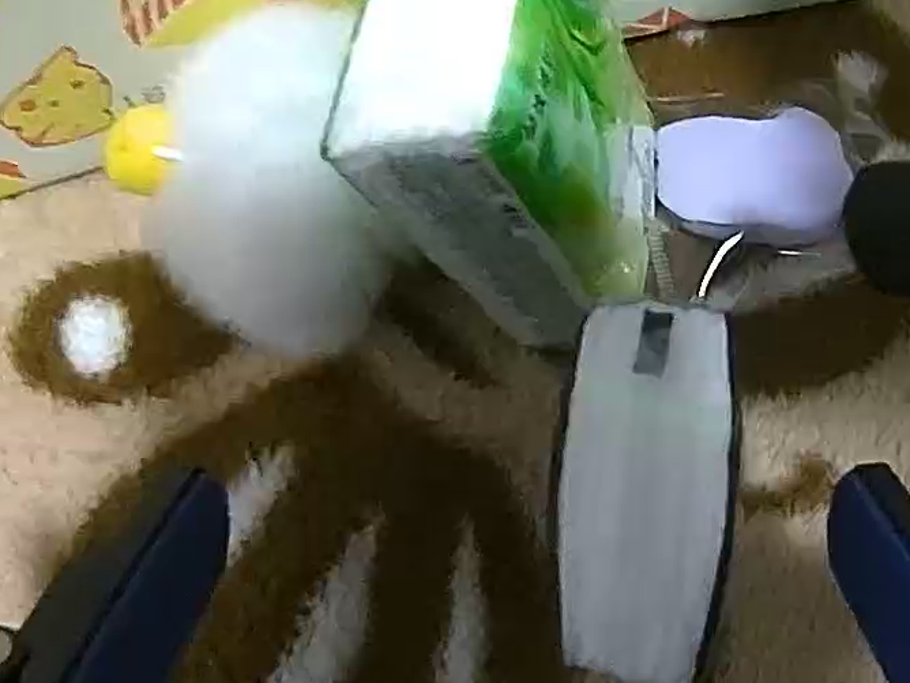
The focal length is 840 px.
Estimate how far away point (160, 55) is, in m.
0.151
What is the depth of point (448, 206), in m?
0.111
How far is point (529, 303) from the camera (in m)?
0.141
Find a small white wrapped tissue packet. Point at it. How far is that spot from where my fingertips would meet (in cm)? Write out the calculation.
Where the fingertips would meet: pixel (527, 464), depth ≈ 13.1 cm
Small white wrapped tissue packet: pixel (650, 502), depth ≈ 9.4 cm
Forward = object depth − fingertip depth = 9.4 − 13.1 = -3.7 cm
Right of the fingertips ≈ 1.4 cm
Down from the fingertips ≈ -0.5 cm
Distance = √(forward² + right² + down²) = √((-3.7)² + 1.4² + (-0.5)²) = 4.0 cm
